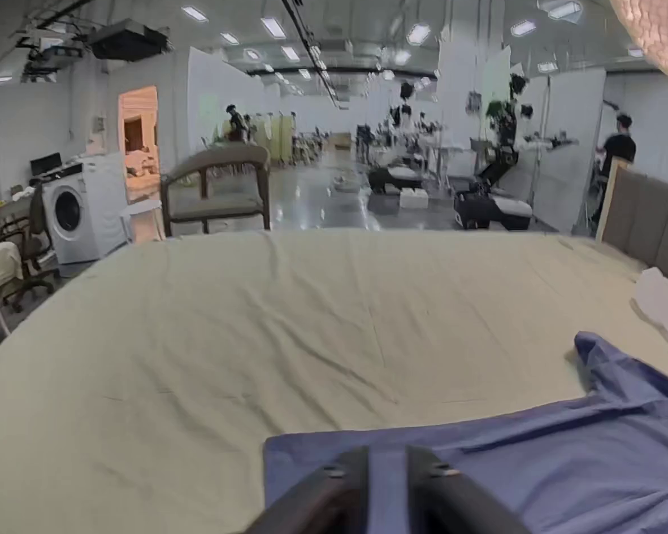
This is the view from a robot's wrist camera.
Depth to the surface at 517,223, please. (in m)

2.515m

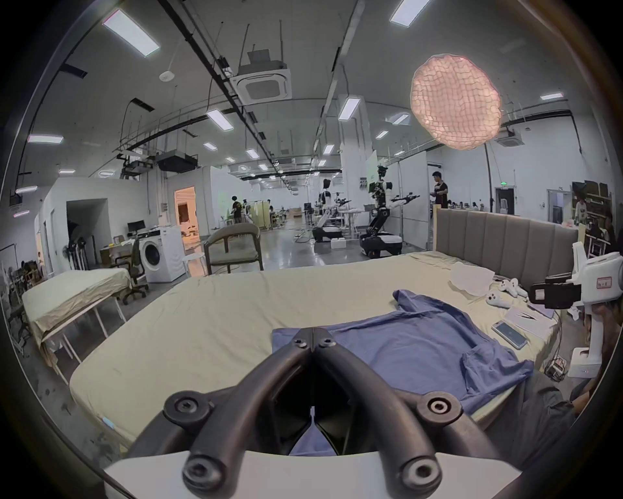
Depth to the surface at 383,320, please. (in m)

0.563m

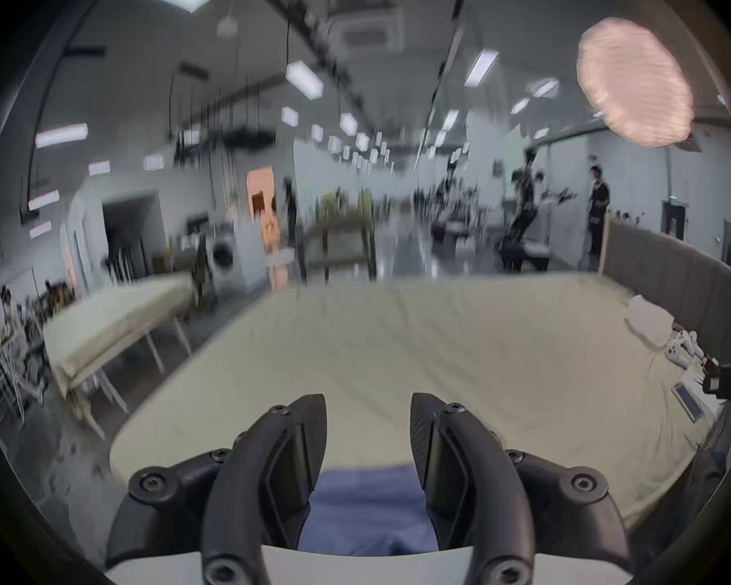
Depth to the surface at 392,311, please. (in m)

0.769m

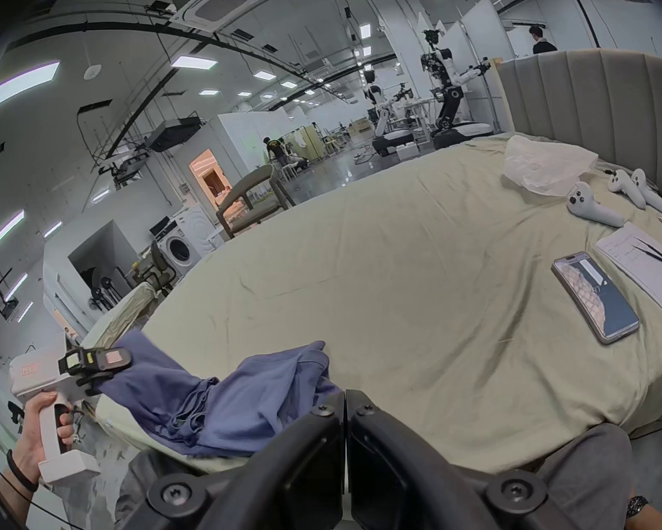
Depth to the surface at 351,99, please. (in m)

6.437m

